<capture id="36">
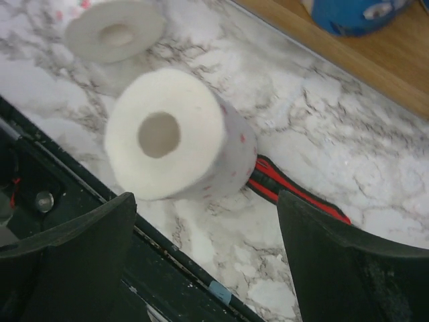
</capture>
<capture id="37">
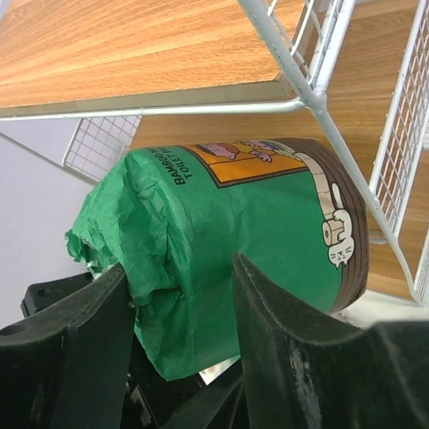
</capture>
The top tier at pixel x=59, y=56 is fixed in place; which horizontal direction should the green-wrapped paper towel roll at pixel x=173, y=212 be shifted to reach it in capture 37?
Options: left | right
left
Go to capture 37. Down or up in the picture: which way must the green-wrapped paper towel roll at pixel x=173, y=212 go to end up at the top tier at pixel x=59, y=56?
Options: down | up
up
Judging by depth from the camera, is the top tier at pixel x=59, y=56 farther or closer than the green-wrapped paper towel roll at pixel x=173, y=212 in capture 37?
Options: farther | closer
farther
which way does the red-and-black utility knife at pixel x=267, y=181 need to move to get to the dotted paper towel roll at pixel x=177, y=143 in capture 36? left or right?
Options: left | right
left
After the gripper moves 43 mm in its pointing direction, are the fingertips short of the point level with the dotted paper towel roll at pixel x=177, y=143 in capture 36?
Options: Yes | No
Yes
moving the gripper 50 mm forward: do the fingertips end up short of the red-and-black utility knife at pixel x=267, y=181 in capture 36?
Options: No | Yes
Yes
